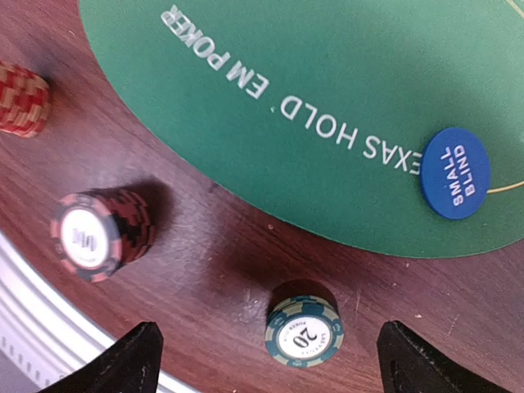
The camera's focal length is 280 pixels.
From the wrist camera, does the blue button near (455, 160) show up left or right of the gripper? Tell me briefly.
Right, judging by the image.
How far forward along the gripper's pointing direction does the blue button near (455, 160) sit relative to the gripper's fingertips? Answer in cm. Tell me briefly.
That'd be 5.5 cm.
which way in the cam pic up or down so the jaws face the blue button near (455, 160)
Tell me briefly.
Head up to aim at the blue button near (455, 160).
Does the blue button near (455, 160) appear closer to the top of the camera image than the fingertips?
Yes.
